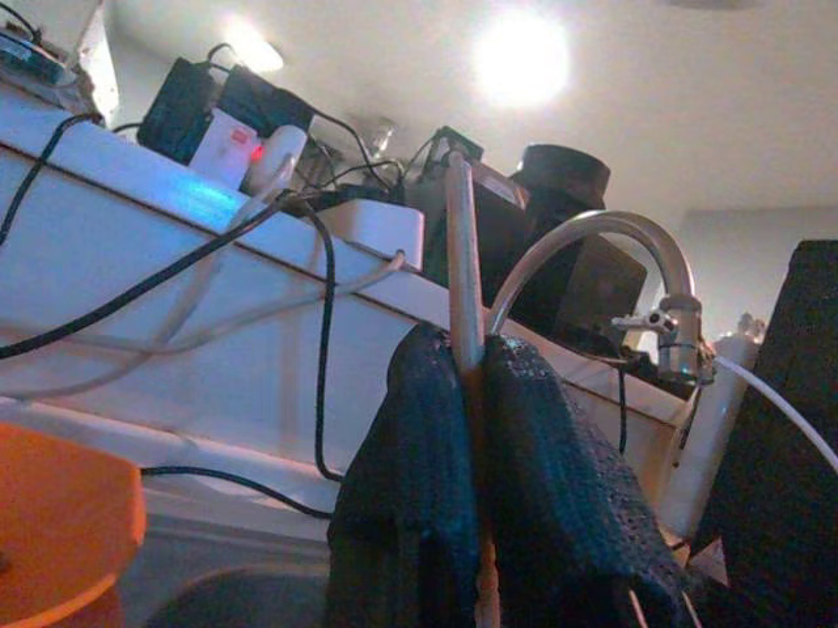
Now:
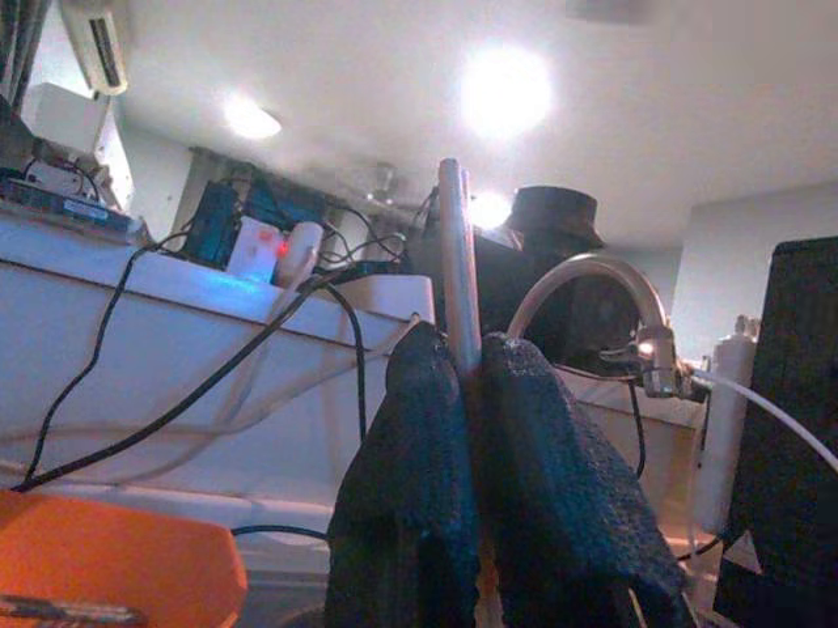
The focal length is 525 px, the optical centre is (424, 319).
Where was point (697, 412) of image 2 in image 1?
[681, 410]
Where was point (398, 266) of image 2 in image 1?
[388, 196]
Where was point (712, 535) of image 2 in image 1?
[680, 538]
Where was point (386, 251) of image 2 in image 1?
[378, 181]
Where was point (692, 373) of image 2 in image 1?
[714, 356]
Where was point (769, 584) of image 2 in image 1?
[734, 595]
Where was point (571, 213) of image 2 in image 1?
[581, 180]
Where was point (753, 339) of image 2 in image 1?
[755, 340]
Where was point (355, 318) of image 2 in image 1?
[330, 246]
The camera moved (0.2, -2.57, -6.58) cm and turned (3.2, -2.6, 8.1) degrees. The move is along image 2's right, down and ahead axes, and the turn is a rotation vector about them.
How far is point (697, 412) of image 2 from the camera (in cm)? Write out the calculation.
Same point in image 1: (681, 410)
Lens distortion: small
Corrected for the turn = (681, 410) rotated by (-3.2, 2.6, -8.1) degrees = (727, 403)
Parallax in x = 727 − 697 = 30 px
Pixels from centre = 727 − 424 = 303 px
Depth = (focal length × move right − pixels from centre × move ahead) / parallax = (525 × 0.2 − 303 × (-6.58)) / 30 = (105 − (-1993.74)) / 30 = 2098.74 / 30 = 70.0 cm
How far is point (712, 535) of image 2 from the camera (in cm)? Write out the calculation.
Same point in image 1: (680, 538)
Lens distortion: small
Corrected for the turn = (680, 538) rotated by (-3.2, 2.6, -8.1) degrees = (749, 537)
Parallax in x = 749 − 712 = 37 px
Pixels from centre = 749 − 424 = 325 px
Depth = (focal length × move right − pixels from centre × move ahead) / parallax = (525 × 0.2 − 325 × (-6.58)) / 37 = (105 − (-2138.5)) / 37 = 2243.5 / 37 = 60.6 cm
